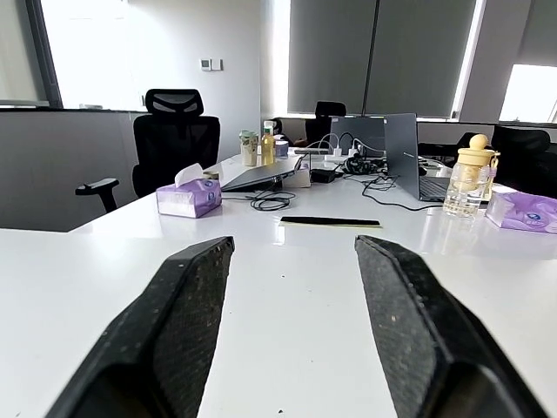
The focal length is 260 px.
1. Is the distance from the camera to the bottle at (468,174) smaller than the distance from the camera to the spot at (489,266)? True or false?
False.
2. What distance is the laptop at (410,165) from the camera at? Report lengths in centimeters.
About 76.9 cm.
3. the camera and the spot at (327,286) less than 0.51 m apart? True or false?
True.
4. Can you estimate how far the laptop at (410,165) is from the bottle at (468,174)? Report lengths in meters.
Around 0.184 m.
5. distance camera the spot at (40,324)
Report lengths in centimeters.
The depth is 28.1 cm.
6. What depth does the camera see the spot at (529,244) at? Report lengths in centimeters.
50.3 cm.
